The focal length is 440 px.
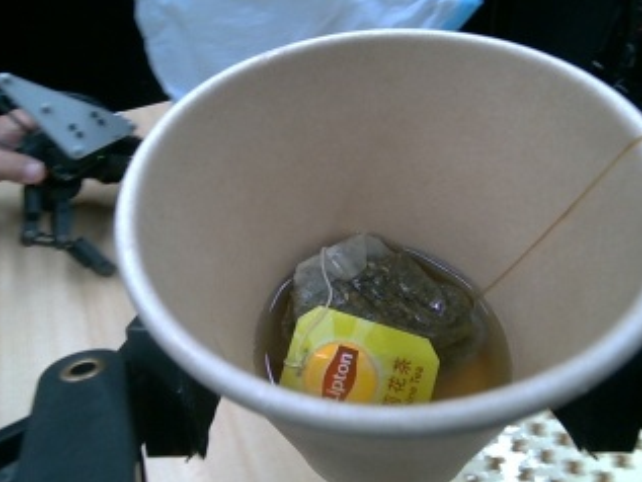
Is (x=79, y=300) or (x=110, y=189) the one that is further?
(x=110, y=189)

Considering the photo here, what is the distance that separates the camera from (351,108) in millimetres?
97

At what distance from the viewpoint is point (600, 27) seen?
133.9cm

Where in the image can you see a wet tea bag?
[391, 288]

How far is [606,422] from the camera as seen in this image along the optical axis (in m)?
0.070

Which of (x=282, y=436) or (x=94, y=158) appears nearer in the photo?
(x=282, y=436)

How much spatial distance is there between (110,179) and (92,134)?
2.93 inches

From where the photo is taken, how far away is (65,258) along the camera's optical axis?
1.324ft

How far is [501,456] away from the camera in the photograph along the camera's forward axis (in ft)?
0.839

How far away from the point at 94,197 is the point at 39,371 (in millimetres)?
202

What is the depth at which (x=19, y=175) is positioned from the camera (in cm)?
36.1

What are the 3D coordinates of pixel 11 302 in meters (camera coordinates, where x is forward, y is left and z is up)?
(0.369, 0.257, -0.051)

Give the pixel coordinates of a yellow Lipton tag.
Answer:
(361, 367)

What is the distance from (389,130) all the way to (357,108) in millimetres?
10

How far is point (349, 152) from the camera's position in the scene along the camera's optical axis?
0.109 metres

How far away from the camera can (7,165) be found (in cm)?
36.0

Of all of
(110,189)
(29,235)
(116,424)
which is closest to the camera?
(116,424)

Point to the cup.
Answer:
[391, 171]

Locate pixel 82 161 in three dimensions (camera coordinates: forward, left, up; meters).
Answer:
(0.361, 0.194, 0.065)
